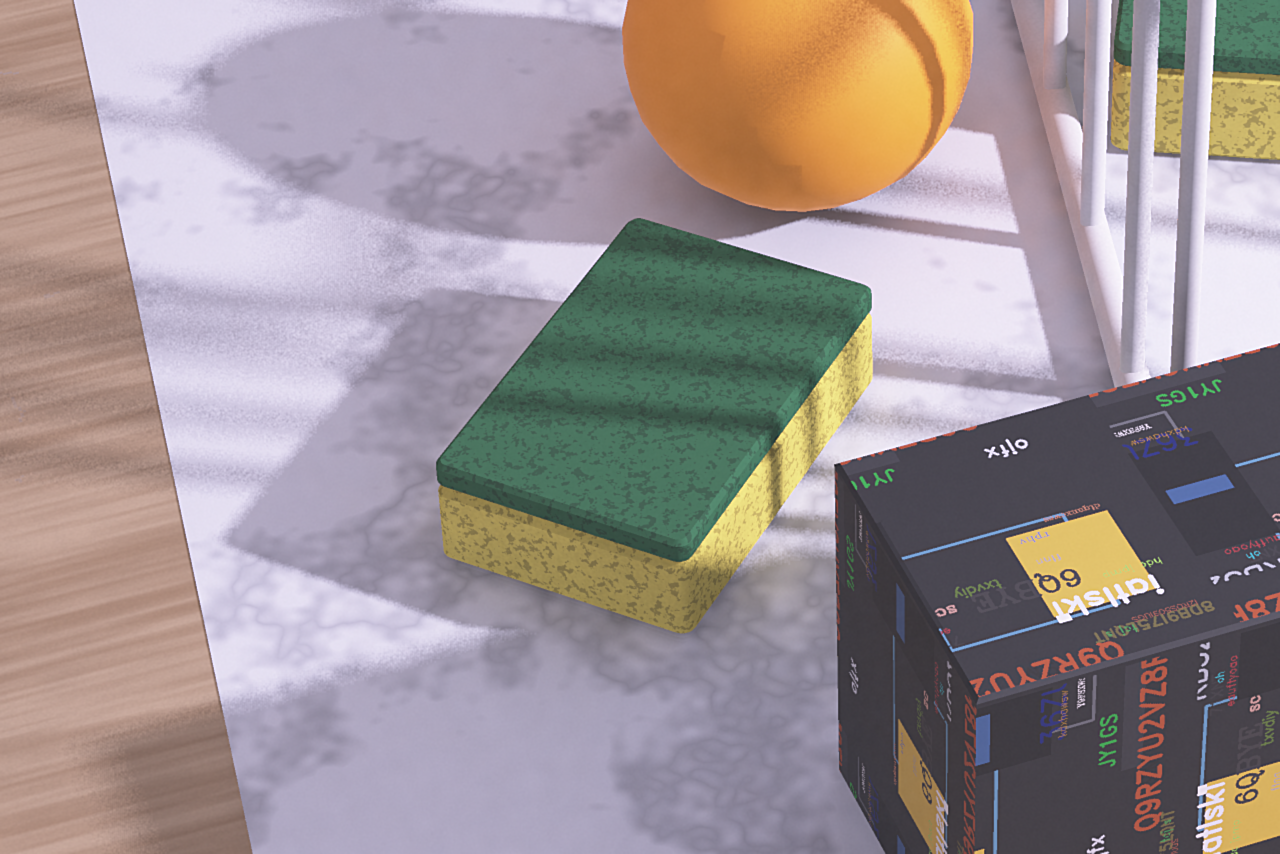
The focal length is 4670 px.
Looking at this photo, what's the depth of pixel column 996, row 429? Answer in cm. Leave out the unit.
84.3
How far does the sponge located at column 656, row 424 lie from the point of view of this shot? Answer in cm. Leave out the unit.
92.9
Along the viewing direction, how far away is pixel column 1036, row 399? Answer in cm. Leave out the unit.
96.9
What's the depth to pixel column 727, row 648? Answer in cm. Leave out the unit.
91.8
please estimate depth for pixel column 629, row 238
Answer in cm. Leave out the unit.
97.2
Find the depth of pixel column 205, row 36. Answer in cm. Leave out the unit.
107.5
